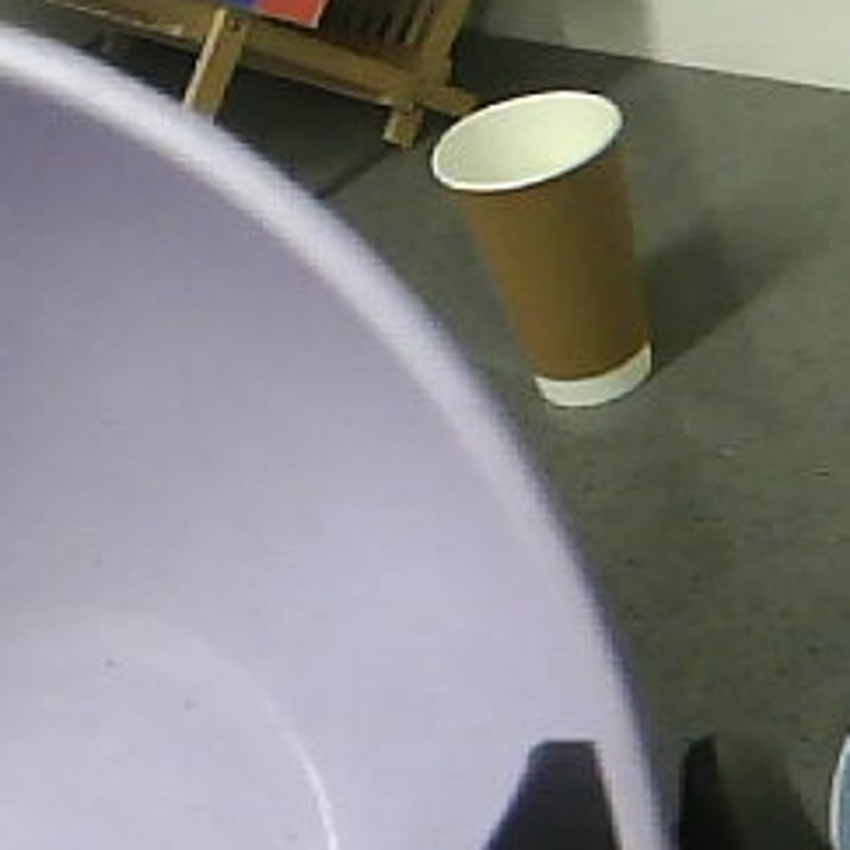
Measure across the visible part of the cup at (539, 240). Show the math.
Real size ≈ 14.0 cm
Opposite edges: (520, 98), (562, 403)
Apparent size = √((562 - 520)² + (403 - 98)²) = 308 px
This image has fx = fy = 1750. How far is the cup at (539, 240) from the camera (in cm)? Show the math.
Distance = focal length × real size / apparent size = 1750 × 14.0 / 308 = 79.5 cm
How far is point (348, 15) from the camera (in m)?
1.132
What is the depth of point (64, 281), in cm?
14.1
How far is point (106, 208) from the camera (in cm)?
13.3
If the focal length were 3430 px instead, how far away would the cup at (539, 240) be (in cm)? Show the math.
Distance = focal length × real size / apparent size = 3430 × 14.0 / 308 = 155.9 cm
